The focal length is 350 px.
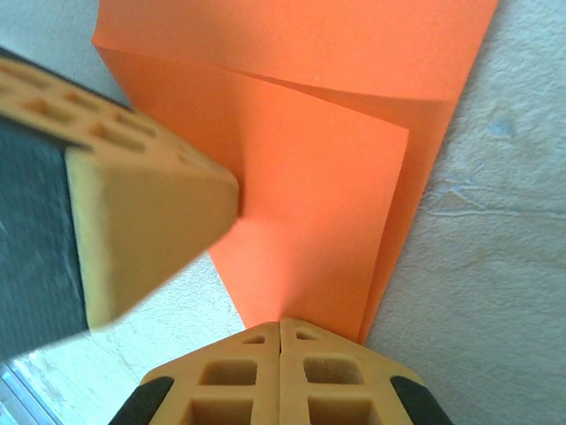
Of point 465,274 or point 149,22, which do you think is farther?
point 149,22

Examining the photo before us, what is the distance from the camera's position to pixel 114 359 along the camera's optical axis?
0.512 feet

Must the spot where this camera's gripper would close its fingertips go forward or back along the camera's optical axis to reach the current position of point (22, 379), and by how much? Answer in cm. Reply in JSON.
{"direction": "forward", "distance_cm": 15.4}

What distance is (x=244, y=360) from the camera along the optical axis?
0.235 feet

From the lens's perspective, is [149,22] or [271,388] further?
[149,22]

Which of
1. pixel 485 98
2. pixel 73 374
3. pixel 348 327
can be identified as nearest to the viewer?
pixel 485 98

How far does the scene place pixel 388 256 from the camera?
7.1cm

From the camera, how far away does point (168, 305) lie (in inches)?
4.75

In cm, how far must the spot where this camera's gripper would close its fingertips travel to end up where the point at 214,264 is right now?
2.8

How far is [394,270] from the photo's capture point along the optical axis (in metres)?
0.072

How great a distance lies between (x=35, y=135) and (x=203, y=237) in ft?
0.124

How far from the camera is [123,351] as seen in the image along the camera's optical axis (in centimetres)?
14.9

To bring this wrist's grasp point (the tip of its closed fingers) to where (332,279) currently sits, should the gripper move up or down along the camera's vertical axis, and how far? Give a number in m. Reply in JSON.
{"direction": "up", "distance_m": 0.018}

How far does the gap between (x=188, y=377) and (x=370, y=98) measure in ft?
0.201

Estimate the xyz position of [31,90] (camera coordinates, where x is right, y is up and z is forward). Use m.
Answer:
(-0.049, 0.024, 0.068)

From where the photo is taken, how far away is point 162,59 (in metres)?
0.090

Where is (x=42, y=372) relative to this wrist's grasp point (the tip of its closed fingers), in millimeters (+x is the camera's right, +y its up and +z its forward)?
(-152, -69, 125)

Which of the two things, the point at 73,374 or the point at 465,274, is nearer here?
the point at 465,274

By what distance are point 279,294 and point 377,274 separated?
0.088 feet

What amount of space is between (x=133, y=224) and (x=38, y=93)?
3.4 cm

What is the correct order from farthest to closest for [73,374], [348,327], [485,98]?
[73,374] → [348,327] → [485,98]

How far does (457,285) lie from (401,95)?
0.037 meters

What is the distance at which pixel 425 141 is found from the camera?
61mm

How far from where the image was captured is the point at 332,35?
0.214ft

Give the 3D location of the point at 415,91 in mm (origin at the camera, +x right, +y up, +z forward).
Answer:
(23, 20, 60)

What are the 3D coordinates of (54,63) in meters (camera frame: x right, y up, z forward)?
(-0.078, 0.050, 0.119)

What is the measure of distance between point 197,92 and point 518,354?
0.288 feet
